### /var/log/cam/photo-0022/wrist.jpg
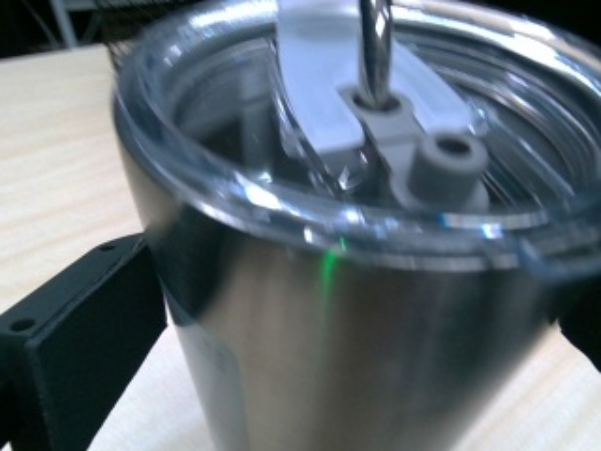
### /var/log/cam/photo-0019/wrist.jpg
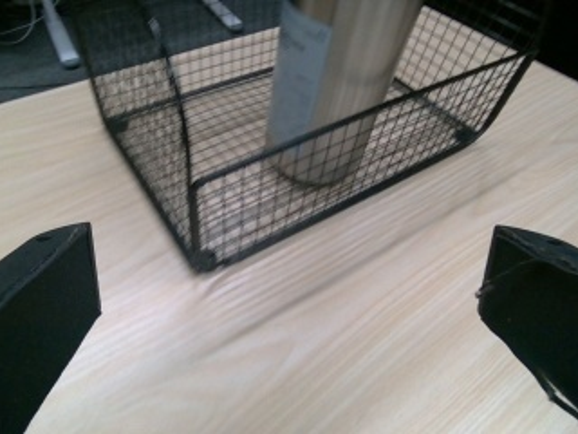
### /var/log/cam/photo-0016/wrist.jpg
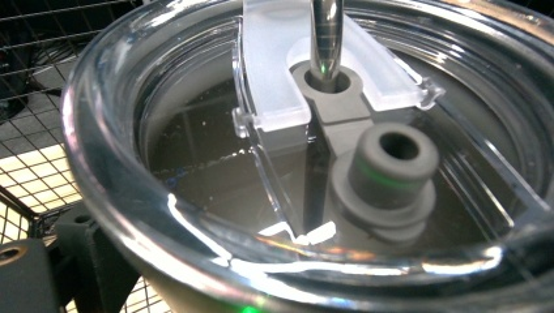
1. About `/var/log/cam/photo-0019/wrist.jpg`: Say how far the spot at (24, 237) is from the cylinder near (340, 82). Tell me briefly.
I'd say 25.8cm.
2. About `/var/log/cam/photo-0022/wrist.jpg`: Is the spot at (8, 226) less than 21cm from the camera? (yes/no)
No.
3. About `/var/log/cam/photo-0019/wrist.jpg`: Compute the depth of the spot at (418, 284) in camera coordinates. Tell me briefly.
About 29.5cm.
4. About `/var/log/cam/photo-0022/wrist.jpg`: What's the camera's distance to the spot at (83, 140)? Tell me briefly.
About 33.9cm from the camera.
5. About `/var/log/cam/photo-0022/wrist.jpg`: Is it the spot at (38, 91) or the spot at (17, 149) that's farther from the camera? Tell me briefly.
The spot at (38, 91) is more distant.
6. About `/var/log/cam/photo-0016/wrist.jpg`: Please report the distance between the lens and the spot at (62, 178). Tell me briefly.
It's roughly 25.0cm from the lens.
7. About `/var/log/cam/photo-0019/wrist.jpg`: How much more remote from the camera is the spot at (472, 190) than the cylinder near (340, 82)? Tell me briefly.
by 9.3cm
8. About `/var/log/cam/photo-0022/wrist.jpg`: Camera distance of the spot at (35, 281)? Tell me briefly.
Approximately 23.6cm.
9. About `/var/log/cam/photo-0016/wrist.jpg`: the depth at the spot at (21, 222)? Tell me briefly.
The camera is 22.3cm from the spot at (21, 222).
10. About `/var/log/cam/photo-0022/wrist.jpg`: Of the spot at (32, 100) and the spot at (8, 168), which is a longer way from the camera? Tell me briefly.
The spot at (32, 100) is the farther one.
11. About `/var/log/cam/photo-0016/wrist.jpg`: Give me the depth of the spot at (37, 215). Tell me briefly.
It's about 22.6cm away.
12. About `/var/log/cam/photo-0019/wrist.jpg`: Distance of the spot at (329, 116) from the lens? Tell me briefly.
29.0cm from the camera.
